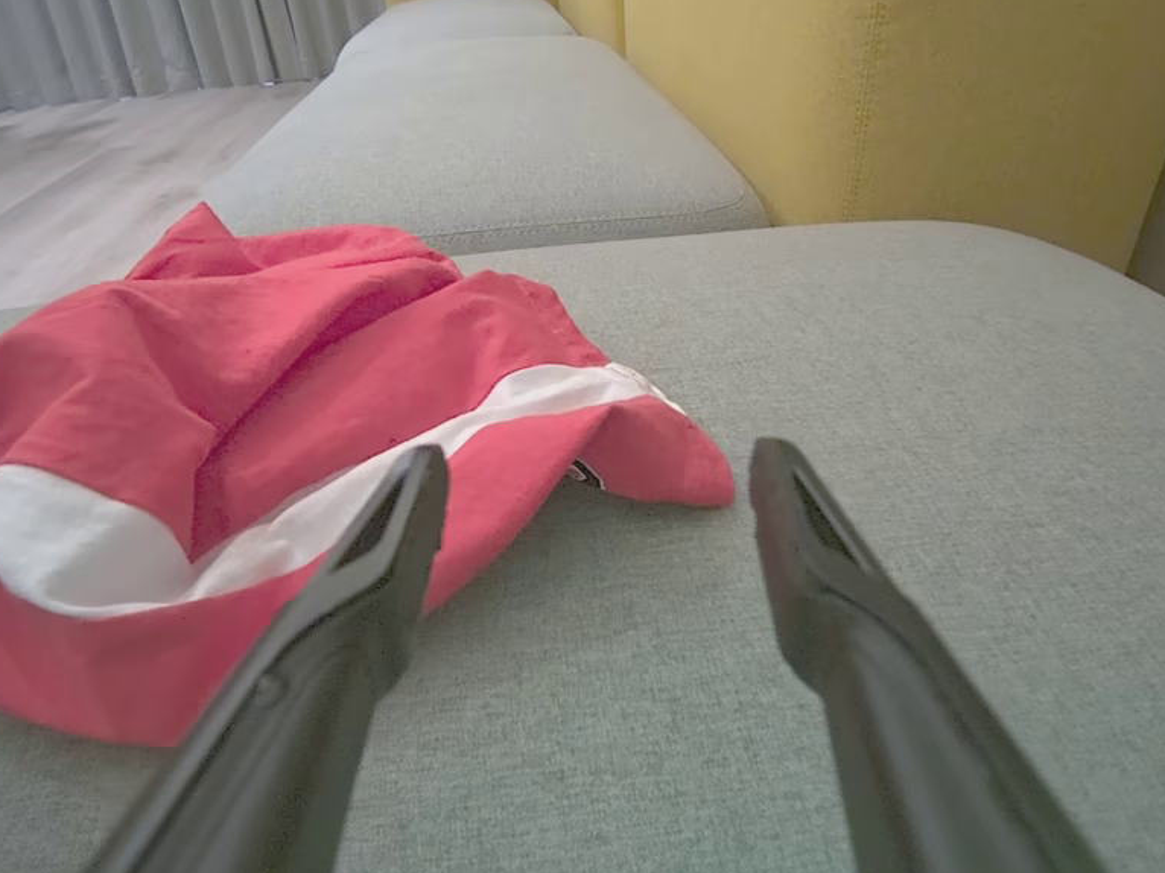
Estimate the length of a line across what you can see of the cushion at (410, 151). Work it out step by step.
Physical size ≈ 49.1 cm
Edges: (233, 167), (692, 126)
Apparent size = sqrt((692 - 233)^2 + (167 - 126)^2) = 461 px
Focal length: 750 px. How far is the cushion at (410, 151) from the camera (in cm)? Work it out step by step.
Distance from the camera = focal length * physical size / apparent size = 750 * 49.1 / 461 = 79.9 cm
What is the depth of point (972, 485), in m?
0.26
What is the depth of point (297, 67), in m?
3.33
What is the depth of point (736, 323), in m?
0.36
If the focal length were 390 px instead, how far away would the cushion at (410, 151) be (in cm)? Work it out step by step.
Distance from the camera = focal length * physical size / apparent size = 390 * 49.1 / 461 = 41.5 cm
